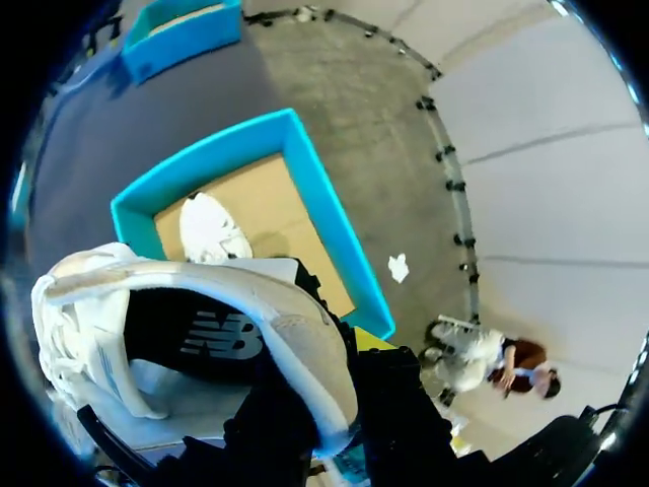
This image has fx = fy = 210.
**Question:** Give me the range from the camera to the point at (213, 216). Report lengths in metres. Tell me briefly.
**Answer:** Roughly 0.28 meters from the viewpoint.

**Question:** Judging from the image, how far is the point at (410, 213) from the point at (434, 168)? Report lengths in metres. Tell me briefly.
**Answer:** Close to 0.51 meters.

**Question:** Which one is more in the foreground, the point at (476, 385) or the point at (434, 168)? Answer in a sentence.
**Answer:** The point at (476, 385) is in front.

**Question:** Given the point at (282, 220) and the point at (410, 213), return the one closer to the camera. Answer in a sentence.
**Answer:** The point at (282, 220) is closer.

**Question:** Measure how far the point at (282, 220) and the point at (476, 385) are from each other. Report lengths in metres. Tell me briefly.
**Answer:** Roughly 1.52 meters in a straight line.

**Question:** Estimate the camera's range to the point at (478, 311). Report lengths in metres. Tell me briefly.
**Answer:** 1.71 meters or so.

